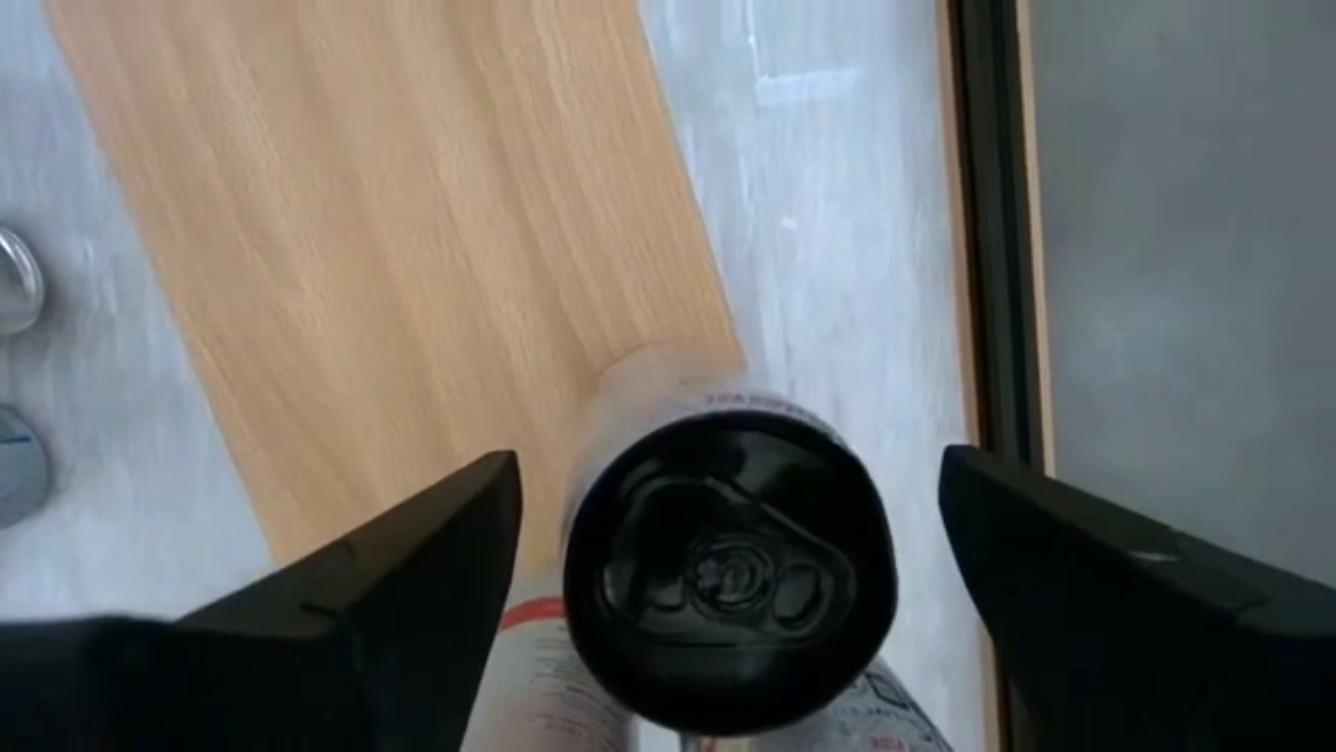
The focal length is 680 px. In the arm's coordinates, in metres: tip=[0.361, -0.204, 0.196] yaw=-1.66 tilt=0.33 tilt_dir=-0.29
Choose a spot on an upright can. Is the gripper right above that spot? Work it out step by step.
Upright can: pixel (729, 565)
Spot straight below the gripper: (727, 492)
Gap right in the image ≈ 0.000 m
Gap up in the image ≈ -0.010 m
Image right, in the arm's axes = (cos(yaw), sin(yaw)) = (cos(-1.66), sin(-1.66)) = (-0.089, -0.996)
Image up, in the arm's axes = (-sin(yaw), cos(yaw)) = (0.996, -0.089)
Move = gap right · image right + gap up · image up = 0.000 · (-0.089, -0.996) + (-0.010) · (0.996, -0.089) = (-0.010, 0.001) m
Goal = tip + move = (0.361, -0.204) + (-0.010, 0.001) = (0.351, -0.203) m
Distance to move = √((-0.010)² + 0.001²) = 0.010 m
Lined up (within 0.02 m)? 0.010 < 0.02, so yes
